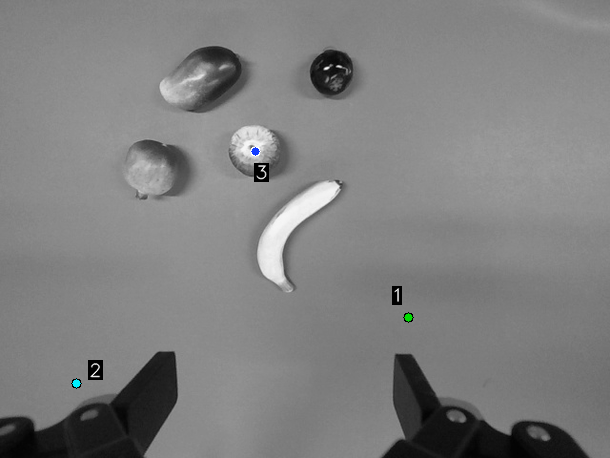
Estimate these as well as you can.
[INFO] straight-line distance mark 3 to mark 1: 0.357 m
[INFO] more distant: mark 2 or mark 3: mark 2
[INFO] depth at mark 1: 0.602 m
